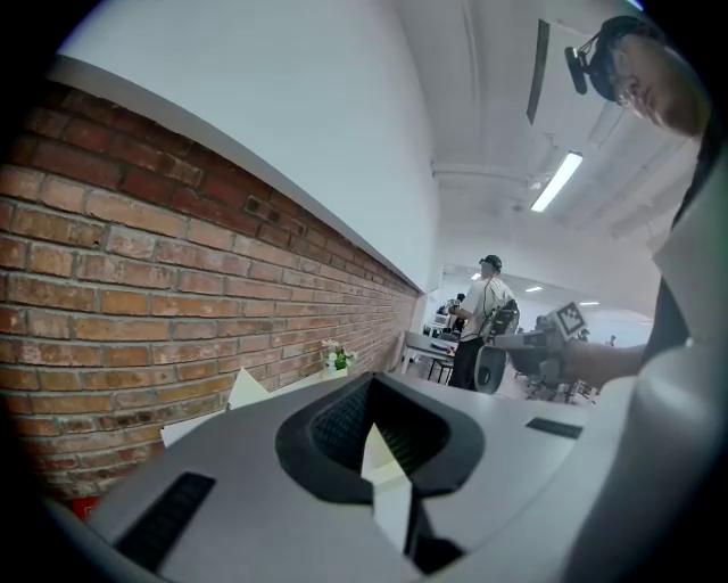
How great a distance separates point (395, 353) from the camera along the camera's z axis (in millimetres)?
2525

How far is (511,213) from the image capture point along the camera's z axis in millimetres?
2495

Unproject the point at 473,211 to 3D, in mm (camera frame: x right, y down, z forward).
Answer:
(2113, -1583, 2906)

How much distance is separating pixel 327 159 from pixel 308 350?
2.440ft

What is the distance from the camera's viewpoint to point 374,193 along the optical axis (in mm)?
696

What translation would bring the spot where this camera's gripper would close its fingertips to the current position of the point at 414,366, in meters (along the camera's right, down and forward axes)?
(0.920, 1.423, 3.027)

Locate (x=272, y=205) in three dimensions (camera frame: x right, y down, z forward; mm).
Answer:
(-289, -260, 452)

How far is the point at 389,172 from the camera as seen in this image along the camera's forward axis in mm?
776

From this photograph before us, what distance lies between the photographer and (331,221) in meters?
0.583

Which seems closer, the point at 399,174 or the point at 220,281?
the point at 220,281

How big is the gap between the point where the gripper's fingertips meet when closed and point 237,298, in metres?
0.487

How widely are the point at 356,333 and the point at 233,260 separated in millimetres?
911

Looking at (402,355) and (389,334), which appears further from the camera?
(402,355)

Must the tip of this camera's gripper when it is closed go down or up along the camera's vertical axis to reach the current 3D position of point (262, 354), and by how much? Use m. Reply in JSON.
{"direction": "down", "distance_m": 0.168}

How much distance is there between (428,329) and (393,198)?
12.473 ft

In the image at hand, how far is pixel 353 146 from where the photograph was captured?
1.587 feet

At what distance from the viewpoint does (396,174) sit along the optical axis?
86.2cm

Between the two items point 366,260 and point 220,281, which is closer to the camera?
point 220,281

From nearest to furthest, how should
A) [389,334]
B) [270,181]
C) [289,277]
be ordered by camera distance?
1. [270,181]
2. [289,277]
3. [389,334]

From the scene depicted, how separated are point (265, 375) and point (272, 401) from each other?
0.636 m

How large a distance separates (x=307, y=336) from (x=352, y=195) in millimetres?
603

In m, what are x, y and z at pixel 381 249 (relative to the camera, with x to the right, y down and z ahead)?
(0.077, -0.219, 0.897)

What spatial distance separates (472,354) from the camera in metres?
1.322

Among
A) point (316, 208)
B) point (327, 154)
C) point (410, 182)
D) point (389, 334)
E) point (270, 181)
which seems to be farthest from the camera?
point (389, 334)

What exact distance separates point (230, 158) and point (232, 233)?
18.6 centimetres

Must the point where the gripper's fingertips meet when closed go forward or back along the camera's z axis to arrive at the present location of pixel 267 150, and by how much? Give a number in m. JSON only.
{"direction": "forward", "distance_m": 0.155}

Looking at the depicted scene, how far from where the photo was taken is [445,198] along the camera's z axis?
2.873 m
